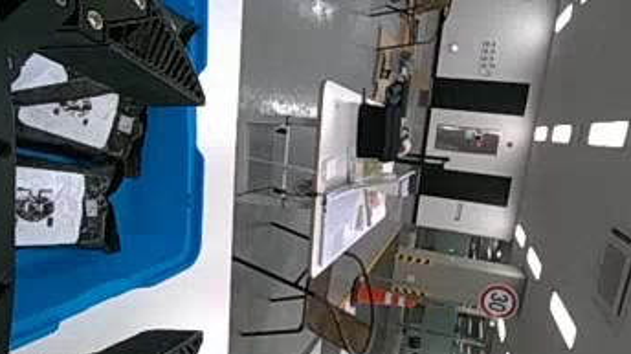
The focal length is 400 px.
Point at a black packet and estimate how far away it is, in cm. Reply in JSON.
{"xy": [63, 208], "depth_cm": 29.8}
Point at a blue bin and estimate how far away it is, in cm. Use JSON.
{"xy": [68, 279], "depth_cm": 32.4}
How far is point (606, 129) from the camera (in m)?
4.861
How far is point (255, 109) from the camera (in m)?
2.196
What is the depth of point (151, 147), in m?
0.399
